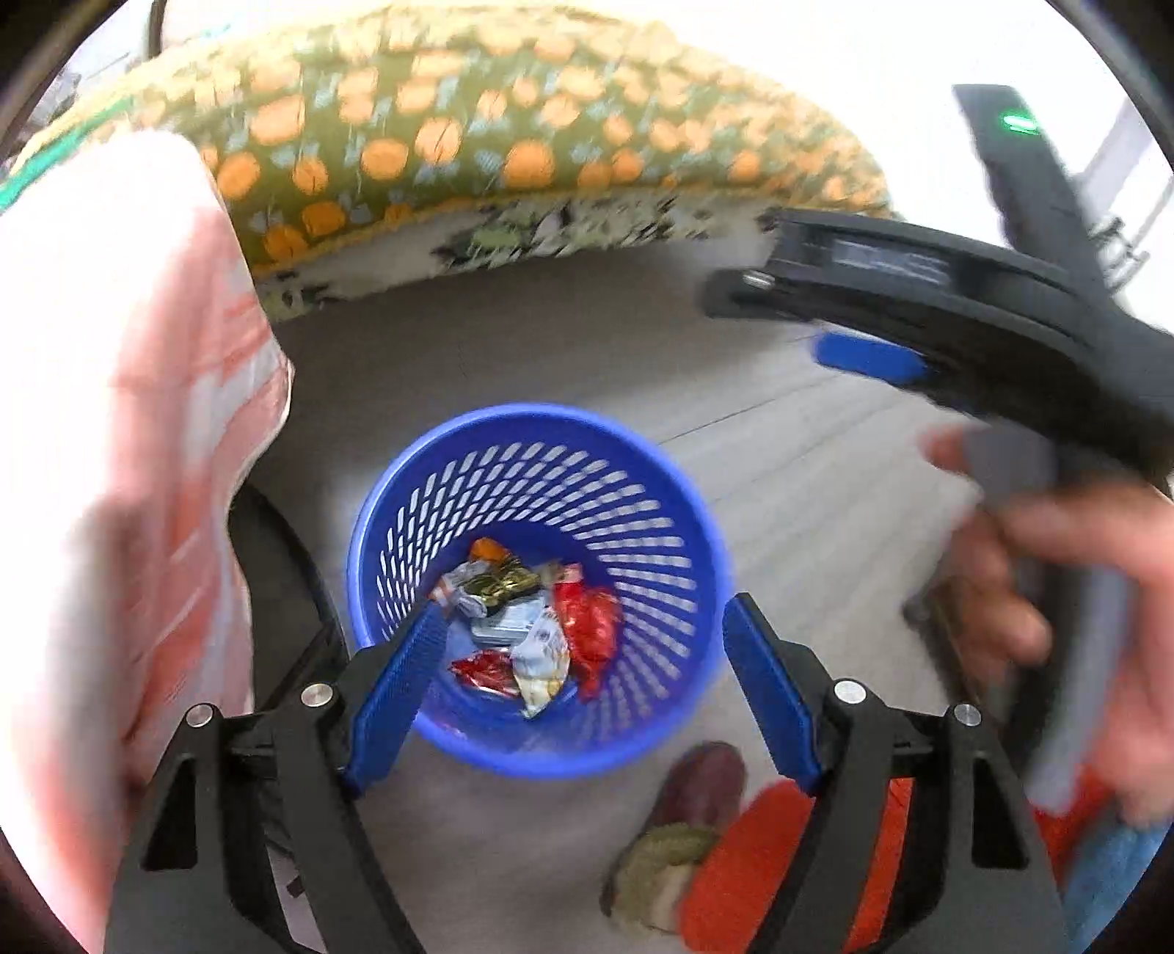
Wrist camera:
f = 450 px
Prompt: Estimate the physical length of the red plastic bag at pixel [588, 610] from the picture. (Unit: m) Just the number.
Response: 0.118

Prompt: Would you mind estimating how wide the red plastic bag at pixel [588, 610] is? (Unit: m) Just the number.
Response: 0.060

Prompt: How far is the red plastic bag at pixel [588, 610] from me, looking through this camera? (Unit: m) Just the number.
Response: 0.461

